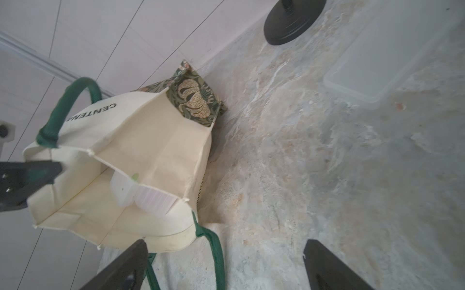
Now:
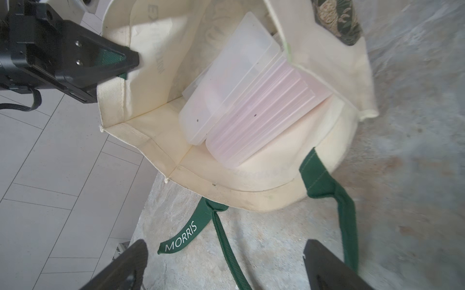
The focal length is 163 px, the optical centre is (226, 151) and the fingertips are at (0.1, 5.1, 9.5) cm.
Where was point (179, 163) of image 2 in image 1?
[112, 227]
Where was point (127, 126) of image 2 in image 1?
[59, 214]
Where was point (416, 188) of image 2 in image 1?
[249, 213]
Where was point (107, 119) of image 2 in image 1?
[39, 217]
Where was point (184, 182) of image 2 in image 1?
[115, 244]
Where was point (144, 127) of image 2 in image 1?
[75, 208]
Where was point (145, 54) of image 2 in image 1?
[66, 160]
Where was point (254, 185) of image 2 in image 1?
[177, 228]
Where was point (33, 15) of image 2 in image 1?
out of view
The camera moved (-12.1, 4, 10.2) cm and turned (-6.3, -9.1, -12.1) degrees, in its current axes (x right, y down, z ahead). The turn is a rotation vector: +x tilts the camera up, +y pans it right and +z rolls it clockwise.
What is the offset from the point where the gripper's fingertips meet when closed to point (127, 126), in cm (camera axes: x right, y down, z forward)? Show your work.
Same point in image 1: (59, 214)
Lens distortion: small, but non-square pixels can throw off triangulation
Depth by eye ≈ 24.6 cm
Right of the camera ≈ -14.9 cm
Down from the camera ≈ -3.5 cm
Offset = (right, down, depth) - fingertips = (-14.9, -3.5, 24.6) - (0.1, 5.1, 9.5) = (-15.0, -8.6, 15.1) cm
Between the fingers? no
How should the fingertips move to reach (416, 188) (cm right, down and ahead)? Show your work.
Same point in image 1: (249, 213)
Lens distortion: small
Corrected for the turn = (249, 213) rotated by (6.3, 9.1, 12.1) degrees = (263, 201)
Parallax in x = 263 - 416 = -153 px
Pixels from centre = 263 - 226 = 37 px
Depth = (focal length * move right - pixels from centre * move ahead) / parallax = (163 * (-12.1) - 37 * 10.2) / (-153) = (-1972.3 - 377.4) / (-153) = -2349.7 / (-153) = 15.4 cm
Right of the camera ≈ 18.0 cm
Down from the camera ≈ 3.3 cm
Offset = (right, down, depth) - fingertips = (18.0, 3.3, 15.4) - (0.1, 5.1, 9.5) = (17.9, -1.8, 5.9) cm
Between the fingers? no
